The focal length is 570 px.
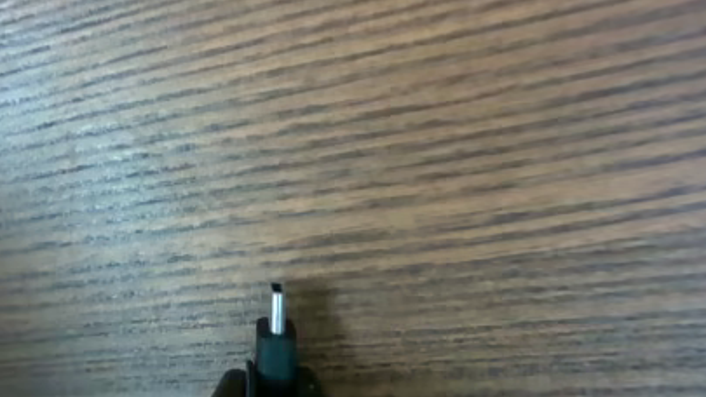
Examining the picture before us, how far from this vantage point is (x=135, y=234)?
99 mm

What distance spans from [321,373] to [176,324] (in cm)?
2.7

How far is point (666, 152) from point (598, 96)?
0.041ft

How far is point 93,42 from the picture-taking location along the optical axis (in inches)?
3.85

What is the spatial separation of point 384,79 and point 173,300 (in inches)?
2.10

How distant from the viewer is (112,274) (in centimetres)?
10.0

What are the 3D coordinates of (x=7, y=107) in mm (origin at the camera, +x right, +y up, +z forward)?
(-66, 18, 100)

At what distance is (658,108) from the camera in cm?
9.0

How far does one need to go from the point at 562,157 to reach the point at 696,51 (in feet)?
0.077

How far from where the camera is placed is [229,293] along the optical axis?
9.8 cm

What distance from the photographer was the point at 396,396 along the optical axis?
9.6 centimetres

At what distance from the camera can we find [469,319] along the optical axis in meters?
0.094

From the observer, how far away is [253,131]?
9.6cm

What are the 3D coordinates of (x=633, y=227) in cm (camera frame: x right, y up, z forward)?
(4.1, -0.4, 9.1)

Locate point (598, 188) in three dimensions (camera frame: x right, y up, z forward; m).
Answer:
(0.037, 0.002, 0.091)

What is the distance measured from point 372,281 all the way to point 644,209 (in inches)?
1.65

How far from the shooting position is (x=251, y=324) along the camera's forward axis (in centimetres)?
9.7
